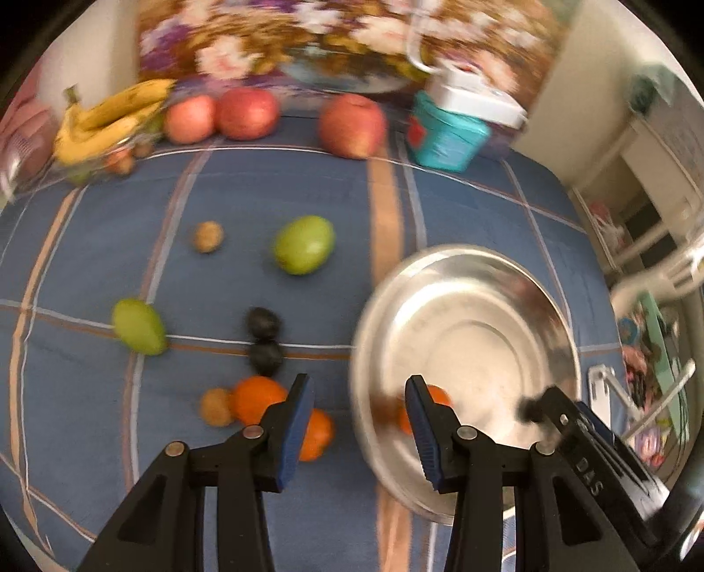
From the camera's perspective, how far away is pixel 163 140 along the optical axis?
23.3 centimetres

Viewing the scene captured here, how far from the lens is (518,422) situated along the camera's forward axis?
7.88 inches

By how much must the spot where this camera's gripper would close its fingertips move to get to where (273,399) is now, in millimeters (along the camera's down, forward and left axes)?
(18, 17, 48)

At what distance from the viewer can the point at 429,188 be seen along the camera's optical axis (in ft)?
0.889

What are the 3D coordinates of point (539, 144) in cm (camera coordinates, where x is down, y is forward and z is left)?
(-31.9, 35.9, -35.4)

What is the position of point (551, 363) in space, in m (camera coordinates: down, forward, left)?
(0.054, 0.217, -0.197)

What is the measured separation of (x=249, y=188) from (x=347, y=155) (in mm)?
110

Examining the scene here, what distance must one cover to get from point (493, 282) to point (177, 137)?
0.388 meters

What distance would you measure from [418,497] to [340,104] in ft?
1.132

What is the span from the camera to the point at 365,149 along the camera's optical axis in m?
0.251

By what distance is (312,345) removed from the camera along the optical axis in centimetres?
19.2

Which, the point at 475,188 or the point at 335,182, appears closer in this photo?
the point at 335,182

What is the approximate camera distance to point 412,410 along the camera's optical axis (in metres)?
0.096

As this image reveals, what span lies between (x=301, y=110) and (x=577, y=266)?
44.8 centimetres

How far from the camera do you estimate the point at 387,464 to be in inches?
5.67

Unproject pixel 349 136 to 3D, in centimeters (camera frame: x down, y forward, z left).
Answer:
(-17.6, 23.5, 0.7)

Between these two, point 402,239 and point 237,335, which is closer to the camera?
point 237,335

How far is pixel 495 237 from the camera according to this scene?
0.865 ft

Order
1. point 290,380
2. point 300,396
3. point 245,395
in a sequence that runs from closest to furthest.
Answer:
point 300,396, point 245,395, point 290,380

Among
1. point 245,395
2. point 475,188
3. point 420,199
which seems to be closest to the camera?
point 245,395

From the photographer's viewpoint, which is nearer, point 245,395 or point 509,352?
point 245,395

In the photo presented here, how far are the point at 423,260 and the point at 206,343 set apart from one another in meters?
0.174

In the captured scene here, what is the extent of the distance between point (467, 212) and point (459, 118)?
110mm

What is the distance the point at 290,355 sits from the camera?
0.186m

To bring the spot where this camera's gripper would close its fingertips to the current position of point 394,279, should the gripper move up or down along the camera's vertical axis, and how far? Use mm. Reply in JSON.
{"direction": "up", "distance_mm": 56}

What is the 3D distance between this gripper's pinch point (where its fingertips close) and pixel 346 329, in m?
0.073

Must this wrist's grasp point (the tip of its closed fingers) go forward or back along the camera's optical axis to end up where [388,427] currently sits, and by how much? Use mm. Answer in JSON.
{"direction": "forward", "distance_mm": 45}
